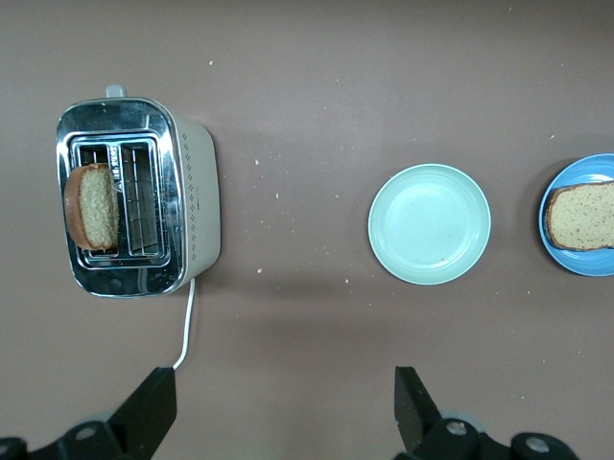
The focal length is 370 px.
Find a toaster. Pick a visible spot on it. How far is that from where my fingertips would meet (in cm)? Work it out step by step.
Where the fingertips would meet: pixel (286, 374), depth ≈ 16.4 cm
Toaster: pixel (158, 153), depth ≈ 44.7 cm
Ahead = object depth - fingertip depth = 44.7 - 16.4 = 28.3 cm
Right of the fingertips ≈ -17.2 cm
Down from the fingertips ≈ -15.9 cm
Distance = sqrt(ahead^2 + right^2 + down^2) = sqrt(28.3^2 + (-17.2)^2 + (-15.9)^2) = 36.7 cm
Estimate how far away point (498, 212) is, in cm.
62.1
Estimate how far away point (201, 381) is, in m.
0.676
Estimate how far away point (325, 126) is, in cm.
61.4
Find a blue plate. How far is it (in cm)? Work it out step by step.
Pixel: (429, 216)
Edges: (368, 224), (490, 224)
Apparent span = 490 - 368 = 122 px
Actual span ≈ 19.8 cm
Depth = focal length * actual span / apparent span = 370 * 19.8 / 122 = 60.0 cm
